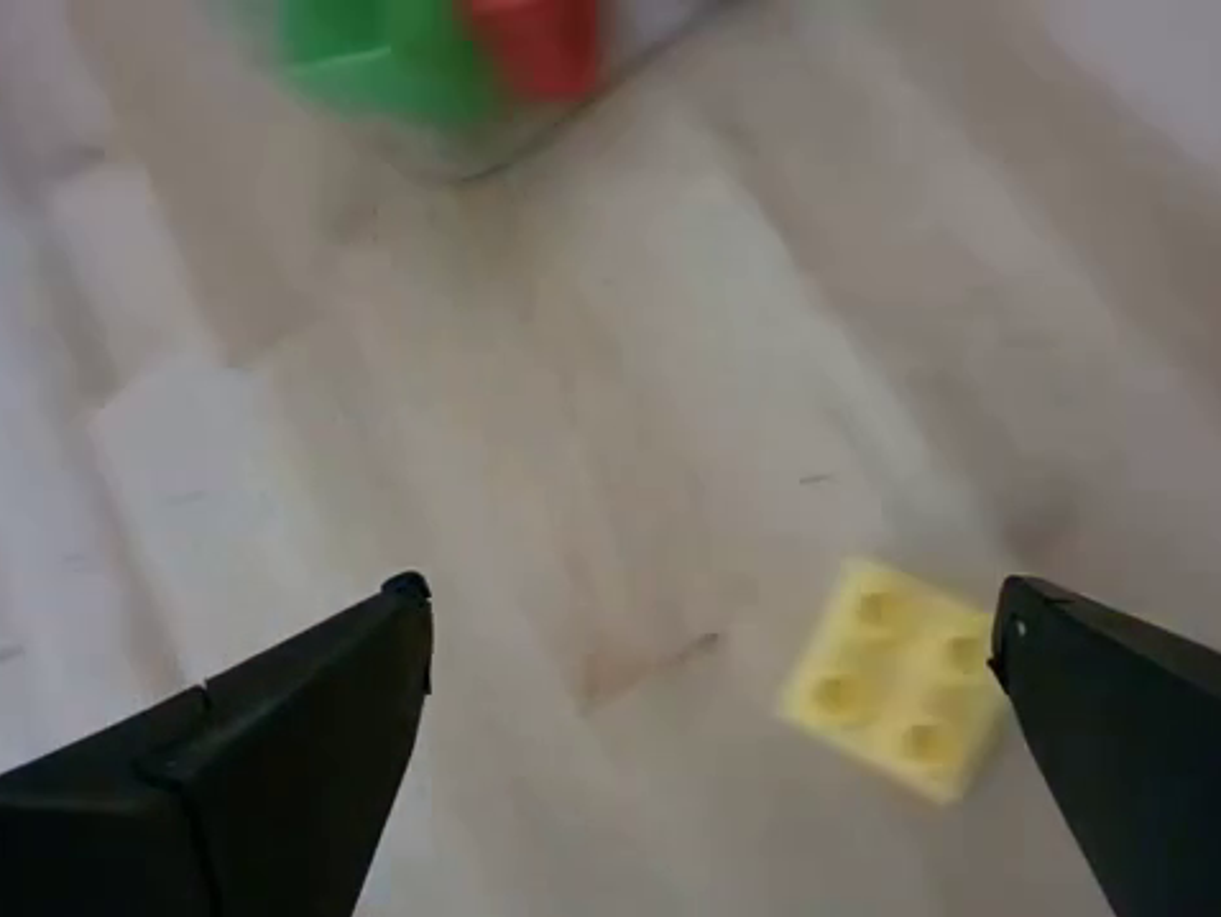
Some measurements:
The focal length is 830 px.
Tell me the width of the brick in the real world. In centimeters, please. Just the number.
3.9
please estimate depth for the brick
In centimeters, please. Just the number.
15.3
